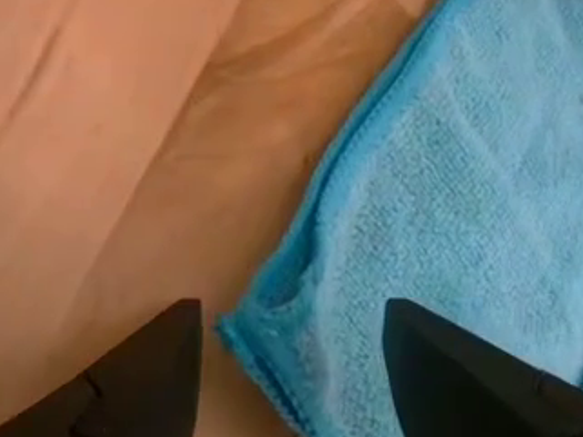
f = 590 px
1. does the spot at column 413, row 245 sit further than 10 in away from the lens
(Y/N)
N
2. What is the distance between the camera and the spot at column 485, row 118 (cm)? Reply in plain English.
The distance between the lens and the spot at column 485, row 118 is 17.1 cm.
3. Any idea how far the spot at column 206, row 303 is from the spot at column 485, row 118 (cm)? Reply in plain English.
The real-world distance between the spot at column 206, row 303 and the spot at column 485, row 118 is approximately 10.4 cm.
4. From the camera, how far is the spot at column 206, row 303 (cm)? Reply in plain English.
Relative to the camera, the spot at column 206, row 303 sits at a depth of 10.9 cm.
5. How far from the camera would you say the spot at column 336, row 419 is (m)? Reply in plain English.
The range from the camera to the spot at column 336, row 419 is 0.121 m.
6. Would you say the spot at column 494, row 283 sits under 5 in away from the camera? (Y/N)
N
